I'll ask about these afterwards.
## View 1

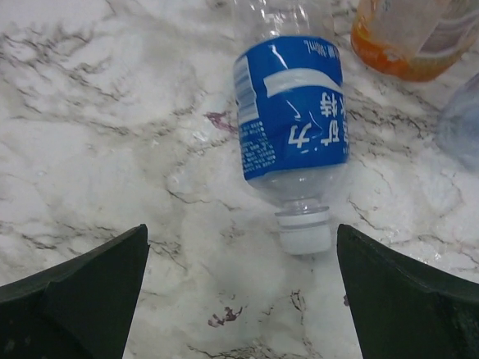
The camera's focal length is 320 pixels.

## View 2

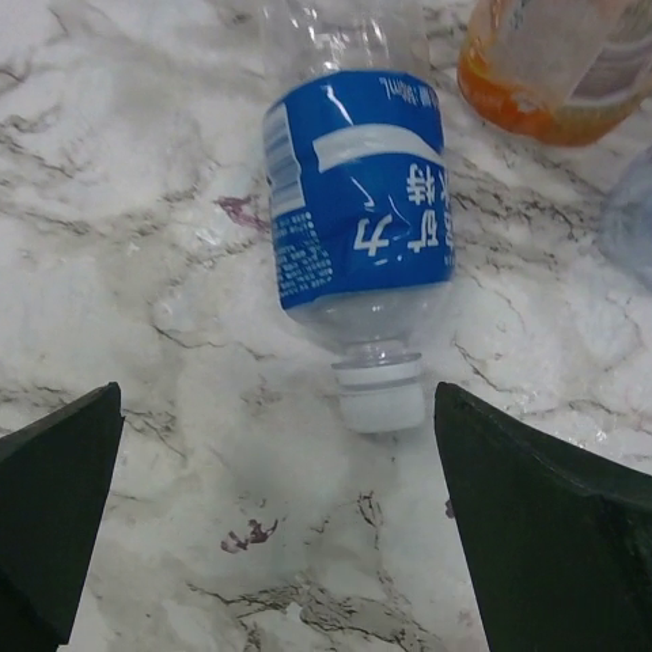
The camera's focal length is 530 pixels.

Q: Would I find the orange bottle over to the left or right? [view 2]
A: right
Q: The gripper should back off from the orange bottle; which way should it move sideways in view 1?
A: left
